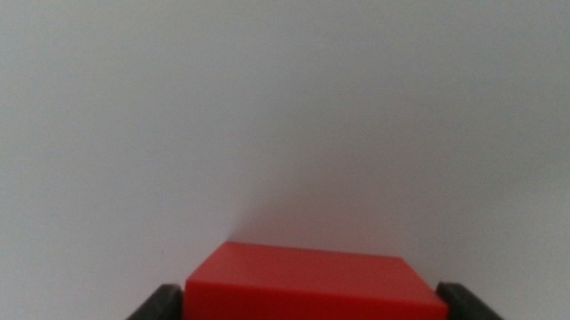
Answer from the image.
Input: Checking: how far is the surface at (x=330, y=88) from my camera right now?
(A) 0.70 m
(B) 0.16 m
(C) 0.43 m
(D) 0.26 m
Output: B
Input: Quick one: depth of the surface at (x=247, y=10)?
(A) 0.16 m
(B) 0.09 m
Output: A
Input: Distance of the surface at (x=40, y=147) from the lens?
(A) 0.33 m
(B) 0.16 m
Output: B
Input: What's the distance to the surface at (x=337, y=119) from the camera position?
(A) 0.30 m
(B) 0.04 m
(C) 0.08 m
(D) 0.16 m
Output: D
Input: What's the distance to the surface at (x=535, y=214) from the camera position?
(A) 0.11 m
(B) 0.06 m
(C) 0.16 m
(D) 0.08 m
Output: C
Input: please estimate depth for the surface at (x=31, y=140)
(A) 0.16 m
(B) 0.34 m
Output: A
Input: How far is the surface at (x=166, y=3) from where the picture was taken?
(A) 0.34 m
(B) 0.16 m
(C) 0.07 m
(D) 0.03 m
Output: B
